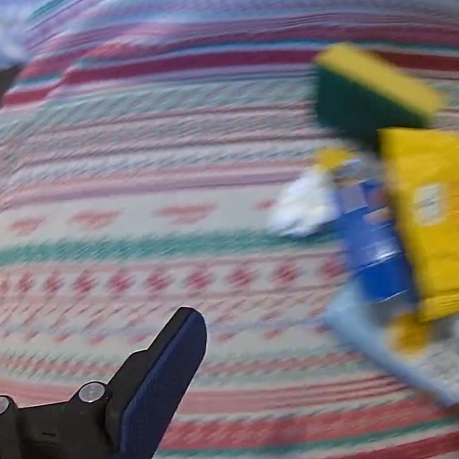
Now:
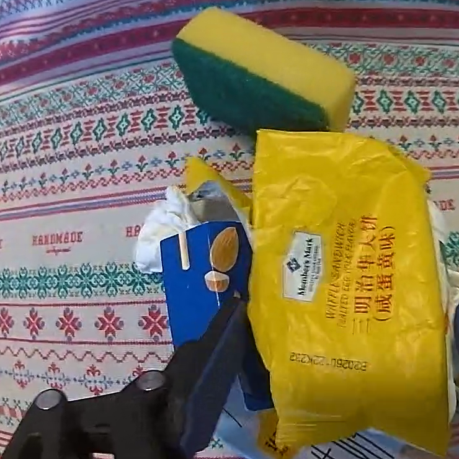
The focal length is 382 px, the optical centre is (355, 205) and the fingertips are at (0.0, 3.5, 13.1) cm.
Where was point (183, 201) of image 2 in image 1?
[325, 177]
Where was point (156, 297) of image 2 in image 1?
[290, 253]
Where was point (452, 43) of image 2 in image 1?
out of view
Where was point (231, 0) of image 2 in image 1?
[329, 39]
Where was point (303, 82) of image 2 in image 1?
[410, 101]
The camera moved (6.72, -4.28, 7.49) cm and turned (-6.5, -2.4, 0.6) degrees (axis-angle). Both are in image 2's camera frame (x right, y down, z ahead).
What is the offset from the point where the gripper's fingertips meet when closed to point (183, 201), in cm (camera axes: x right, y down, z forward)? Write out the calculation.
Same point in image 1: (325, 177)
Lens distortion: too large to triangulate
Estimated depth ≈ 15.8 cm
Right of the camera ≈ -7.7 cm
Down from the camera ≈ -0.2 cm
Offset = (right, down, depth) - fingertips = (-7.7, -0.2, 15.8) - (0.0, 3.5, 13.1) = (-7.7, -3.7, 2.7) cm
Between the fingers? no
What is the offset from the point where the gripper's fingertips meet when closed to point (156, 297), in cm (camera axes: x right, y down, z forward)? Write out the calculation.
Same point in image 1: (290, 253)
Lens distortion: too large to triangulate
Estimated depth ≈ 17.3 cm
Right of the camera ≈ -10.2 cm
Down from the camera ≈ 4.7 cm
Offset = (right, down, depth) - fingertips = (-10.2, 4.7, 17.3) - (0.0, 3.5, 13.1) = (-10.2, 1.2, 4.2) cm
Between the fingers? no
